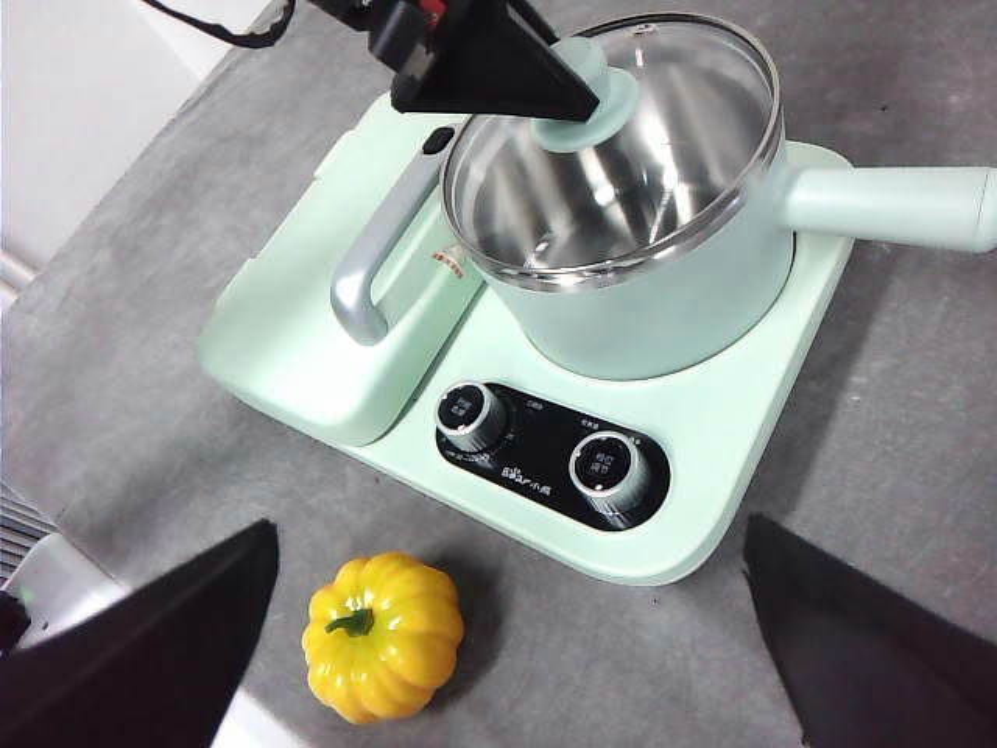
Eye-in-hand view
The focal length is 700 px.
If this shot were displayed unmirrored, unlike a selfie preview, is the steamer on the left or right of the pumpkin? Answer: Right
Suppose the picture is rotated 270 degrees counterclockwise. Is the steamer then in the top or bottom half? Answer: Bottom
